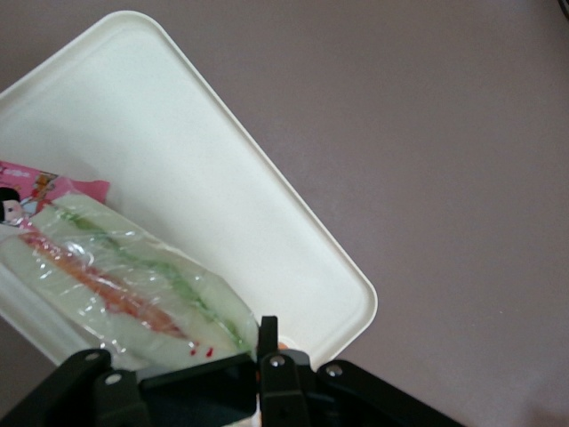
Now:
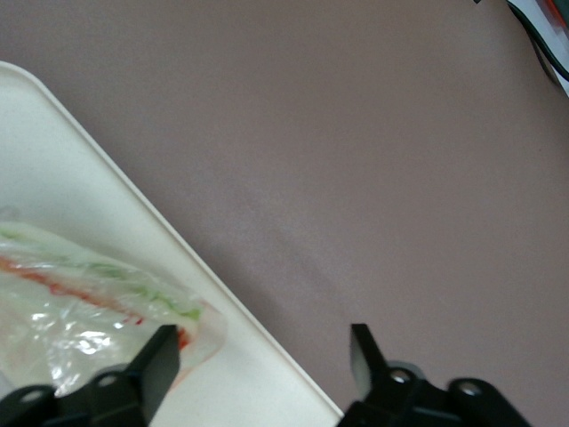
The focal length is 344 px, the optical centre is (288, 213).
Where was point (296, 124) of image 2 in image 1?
[341, 59]
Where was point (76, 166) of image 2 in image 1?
[183, 89]
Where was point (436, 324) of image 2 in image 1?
[446, 223]
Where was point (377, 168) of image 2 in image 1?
[404, 97]
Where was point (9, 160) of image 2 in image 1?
[140, 84]
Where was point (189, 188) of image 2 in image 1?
[260, 107]
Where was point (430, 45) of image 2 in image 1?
out of view
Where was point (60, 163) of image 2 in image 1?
[173, 87]
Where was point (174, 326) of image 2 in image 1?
on the gripper
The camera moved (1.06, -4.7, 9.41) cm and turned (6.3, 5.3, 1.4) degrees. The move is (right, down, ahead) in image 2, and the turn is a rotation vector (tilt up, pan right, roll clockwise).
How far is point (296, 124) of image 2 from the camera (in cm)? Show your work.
Match in image 1: (341, 59)
Lens distortion: small
With the camera's turn undone = (341, 59) rotated by (-6.3, -5.3, -1.4) degrees = (304, 103)
Shift in y = 103 - 124 = -21 px
Pixels from centre = 103 - 213 = -110 px
Depth = (focal length * move down - pixels from centre * move ahead) / shift = (344 * (-4.7) - (-110) * 9.41) / (-21) = (-1616.8 - (-1035.1)) / (-21) = -581.7 / (-21) = 27.7 cm
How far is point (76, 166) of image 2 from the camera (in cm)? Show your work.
Match in image 1: (183, 89)
Lens distortion: small
With the camera's turn undone = (183, 89) rotated by (-6.3, -5.3, -1.4) degrees = (149, 130)
Shift in x = 149 - 76 = 73 px
Pixels from centre = 149 - 288 = -139 px
Depth = (focal length * move right - pixels from centre * move ahead) / shift = (344 * 1.06 - (-139) * 9.41) / 73 = (364.64 - (-1307.99)) / 73 = 1672.63 / 73 = 22.9 cm
